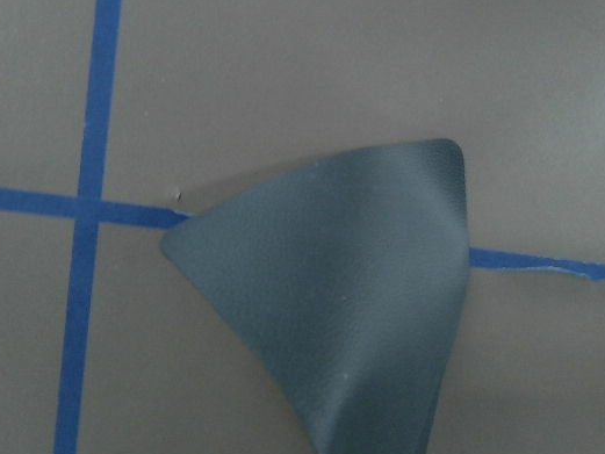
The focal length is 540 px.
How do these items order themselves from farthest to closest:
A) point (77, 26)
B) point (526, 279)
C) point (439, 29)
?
1. point (526, 279)
2. point (439, 29)
3. point (77, 26)

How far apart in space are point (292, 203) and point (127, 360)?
93 millimetres

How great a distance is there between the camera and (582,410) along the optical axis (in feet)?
0.836

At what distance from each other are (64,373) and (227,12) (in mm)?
157

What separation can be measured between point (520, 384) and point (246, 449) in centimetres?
12.8

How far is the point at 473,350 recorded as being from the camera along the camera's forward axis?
0.243 meters

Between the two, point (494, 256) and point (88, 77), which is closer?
point (88, 77)

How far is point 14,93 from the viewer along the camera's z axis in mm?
198

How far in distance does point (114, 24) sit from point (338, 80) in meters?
0.088

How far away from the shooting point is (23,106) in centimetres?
19.9

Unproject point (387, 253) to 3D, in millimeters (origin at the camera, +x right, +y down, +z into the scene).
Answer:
(34, 11, 216)

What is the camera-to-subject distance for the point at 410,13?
21.6 centimetres

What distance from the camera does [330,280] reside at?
0.688ft

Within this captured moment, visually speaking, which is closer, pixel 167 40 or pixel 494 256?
pixel 167 40

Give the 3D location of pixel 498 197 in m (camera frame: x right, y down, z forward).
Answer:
(0.085, -0.013, 0.232)

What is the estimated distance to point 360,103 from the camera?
0.217 m

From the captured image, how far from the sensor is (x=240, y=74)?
20.8cm

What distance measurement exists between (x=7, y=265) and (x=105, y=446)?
0.279ft

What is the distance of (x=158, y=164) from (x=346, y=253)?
82mm

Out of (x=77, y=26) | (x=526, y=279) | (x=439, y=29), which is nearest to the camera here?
(x=77, y=26)

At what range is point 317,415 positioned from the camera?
0.193 metres

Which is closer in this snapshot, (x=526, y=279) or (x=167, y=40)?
(x=167, y=40)

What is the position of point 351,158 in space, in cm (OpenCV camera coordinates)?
(2.0, -2.8, 21.6)
